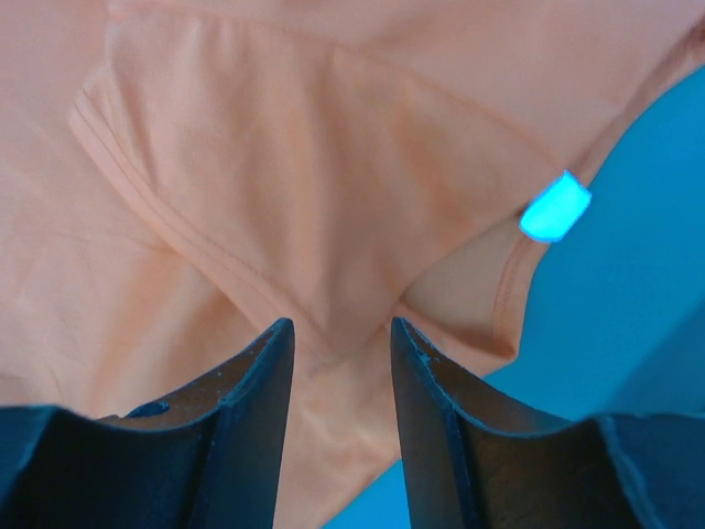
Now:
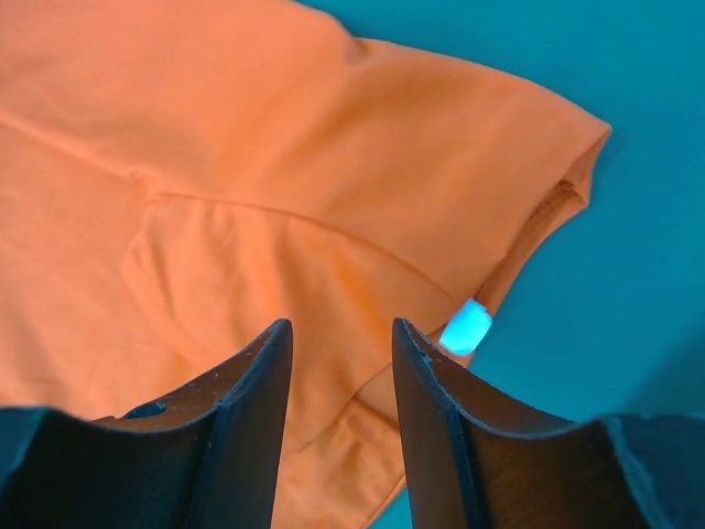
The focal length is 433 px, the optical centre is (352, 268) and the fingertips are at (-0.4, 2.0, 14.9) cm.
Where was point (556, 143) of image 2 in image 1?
out of view
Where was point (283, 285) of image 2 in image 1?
[321, 146]
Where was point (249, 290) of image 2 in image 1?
[271, 152]
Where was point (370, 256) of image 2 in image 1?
[444, 108]
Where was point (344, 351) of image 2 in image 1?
[394, 236]
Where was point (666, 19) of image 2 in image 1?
out of view
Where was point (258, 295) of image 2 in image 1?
[284, 160]
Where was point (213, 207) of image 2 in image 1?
[218, 27]
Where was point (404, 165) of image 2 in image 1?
out of view
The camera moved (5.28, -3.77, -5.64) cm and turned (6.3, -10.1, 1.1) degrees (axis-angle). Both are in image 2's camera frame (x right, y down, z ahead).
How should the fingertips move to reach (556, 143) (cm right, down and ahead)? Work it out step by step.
Match in image 1: out of view, so can't triangulate
Depth ≈ 19.4 cm
Right of the camera ≈ 9.3 cm
Down from the camera ≈ -5.6 cm
Offset = (right, down, depth) - fingertips = (9.3, -5.6, 19.4) - (-0.4, 2.0, 14.9) = (9.7, -7.6, 4.5) cm
Between the fingers? no
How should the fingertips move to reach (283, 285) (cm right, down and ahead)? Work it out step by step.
Match in image 1: (321, 146)
Lens distortion: small
Without the rotation = (321, 146) rotated by (-6.3, 10.1, -1.1) degrees = (396, 196)
Parallax in x = 396 - 283 = 113 px
Pixels from centre = 396 - 352 = 44 px
Depth = (focal length × move right - pixels from centre × move ahead) / parallax = (433 × 5.28 - 44 × (-5.64)) / 113 = (2286.24 - (-248.16)) / 113 = 2534.4 / 113 = 22.4 cm
Right of the camera = (x - centre x) × depth / focal length = (283 - 352) × 22.4 / 433 = -3.6 cm
Down from the camera = (y - centre y) × depth / focal length = (285 - 268) × 22.4 / 433 = 0.9 cm
Offset = (right, down, depth) - fingertips = (-3.6, 0.9, 22.4) - (-0.4, 2.0, 14.9) = (-3.2, -1.1, 7.5) cm
Between the fingers? no
